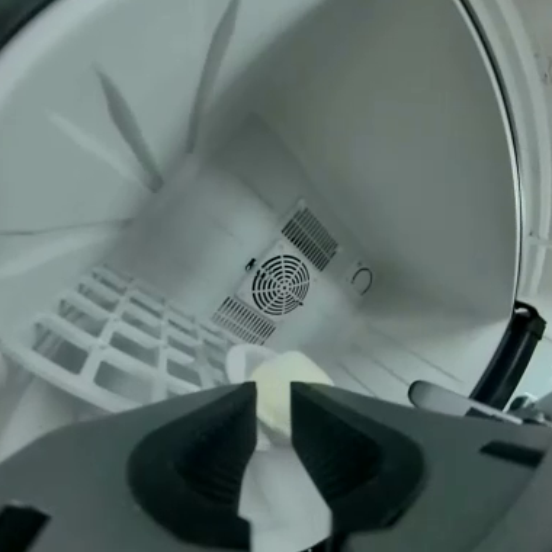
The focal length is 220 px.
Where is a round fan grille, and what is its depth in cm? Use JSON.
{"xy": [283, 279], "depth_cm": 27.3}
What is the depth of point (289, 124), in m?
0.199
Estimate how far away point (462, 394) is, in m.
0.199
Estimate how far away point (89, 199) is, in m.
0.065
